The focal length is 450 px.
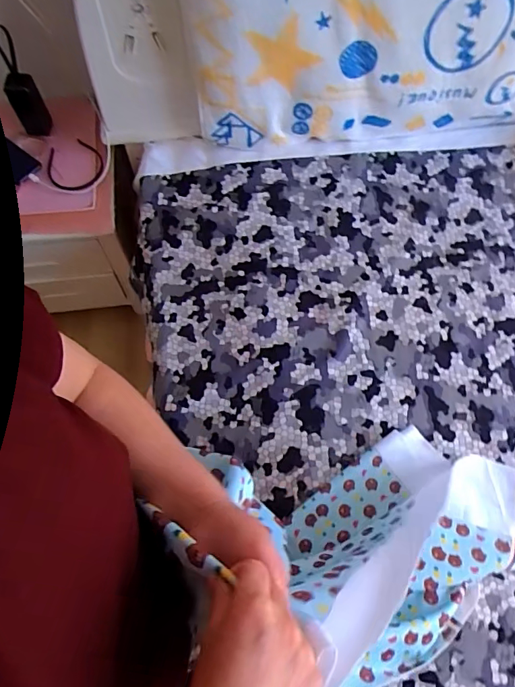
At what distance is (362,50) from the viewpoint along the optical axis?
872mm

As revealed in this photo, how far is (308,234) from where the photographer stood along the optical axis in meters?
0.976

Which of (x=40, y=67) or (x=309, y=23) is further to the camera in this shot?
(x=40, y=67)

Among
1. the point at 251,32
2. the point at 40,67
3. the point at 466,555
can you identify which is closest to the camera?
the point at 466,555

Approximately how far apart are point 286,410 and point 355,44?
71.4 centimetres

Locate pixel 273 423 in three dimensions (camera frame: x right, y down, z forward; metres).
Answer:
(0.029, 0.145, 0.819)

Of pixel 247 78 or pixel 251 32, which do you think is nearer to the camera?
pixel 251 32

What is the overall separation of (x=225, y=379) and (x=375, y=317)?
327 millimetres

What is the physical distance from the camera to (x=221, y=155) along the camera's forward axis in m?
1.048

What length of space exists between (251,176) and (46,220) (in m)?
0.490

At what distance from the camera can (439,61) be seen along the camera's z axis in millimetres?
913

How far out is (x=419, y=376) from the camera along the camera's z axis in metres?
0.866

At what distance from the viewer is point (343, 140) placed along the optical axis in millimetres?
1063

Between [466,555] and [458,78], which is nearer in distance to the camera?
[466,555]

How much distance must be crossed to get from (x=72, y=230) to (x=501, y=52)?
1.001 meters

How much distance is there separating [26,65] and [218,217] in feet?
1.805

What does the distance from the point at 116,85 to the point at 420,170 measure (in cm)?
70.5

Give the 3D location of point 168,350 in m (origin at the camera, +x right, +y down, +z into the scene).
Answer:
(-0.175, 0.015, 0.888)

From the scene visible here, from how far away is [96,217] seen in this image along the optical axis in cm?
103.8

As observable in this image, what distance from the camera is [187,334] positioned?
2.954 ft

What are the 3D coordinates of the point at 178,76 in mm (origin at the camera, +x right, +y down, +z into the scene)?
(-162, -544, 912)

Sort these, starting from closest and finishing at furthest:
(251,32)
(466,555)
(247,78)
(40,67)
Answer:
1. (466,555)
2. (251,32)
3. (247,78)
4. (40,67)

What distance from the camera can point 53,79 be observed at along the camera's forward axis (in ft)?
3.324
